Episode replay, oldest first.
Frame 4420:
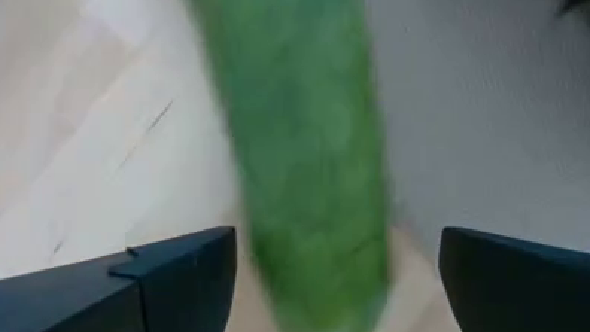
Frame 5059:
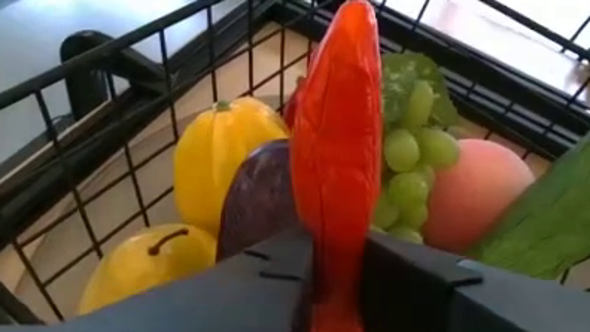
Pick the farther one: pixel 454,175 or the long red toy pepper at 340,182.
pixel 454,175
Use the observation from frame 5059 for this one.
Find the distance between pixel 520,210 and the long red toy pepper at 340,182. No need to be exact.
16 centimetres
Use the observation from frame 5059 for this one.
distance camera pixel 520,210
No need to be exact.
23 centimetres
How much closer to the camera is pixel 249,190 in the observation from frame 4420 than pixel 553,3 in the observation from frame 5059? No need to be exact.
221 centimetres
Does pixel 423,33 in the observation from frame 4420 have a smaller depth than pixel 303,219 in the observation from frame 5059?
no
